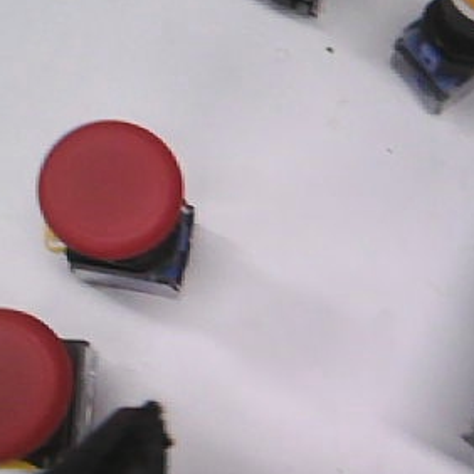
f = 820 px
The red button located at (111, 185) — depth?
around 0.221 metres
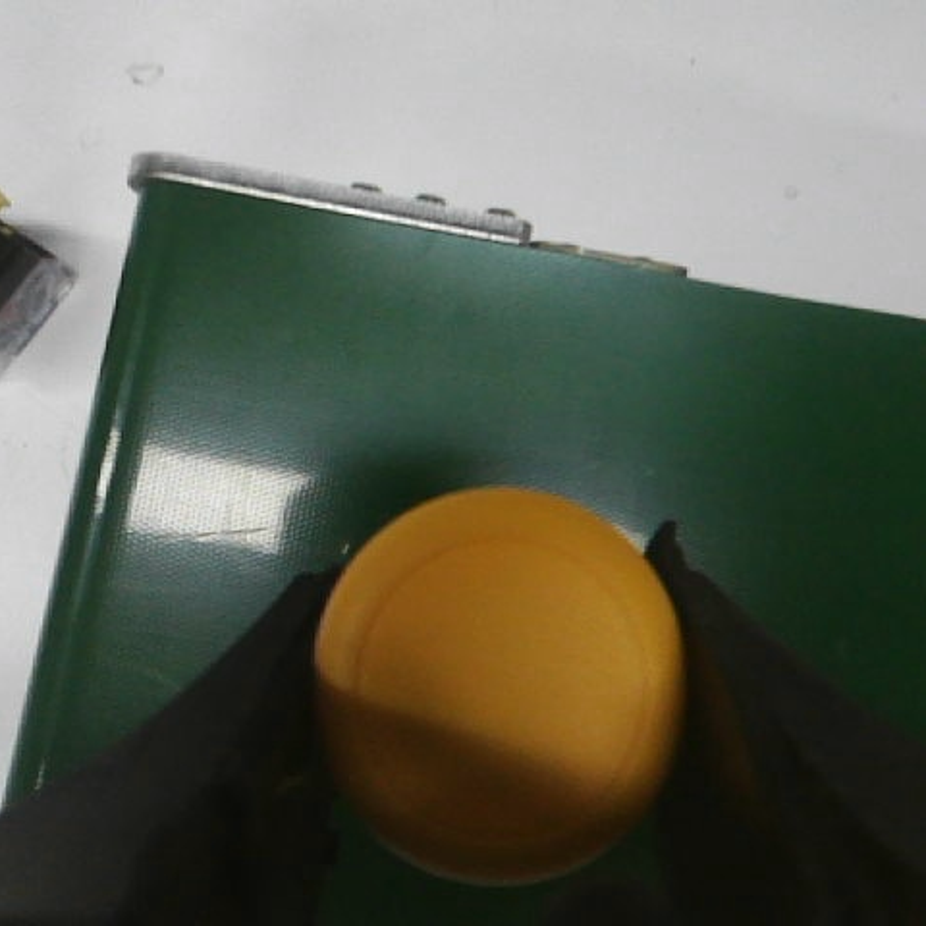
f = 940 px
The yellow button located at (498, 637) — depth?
around 0.103 metres
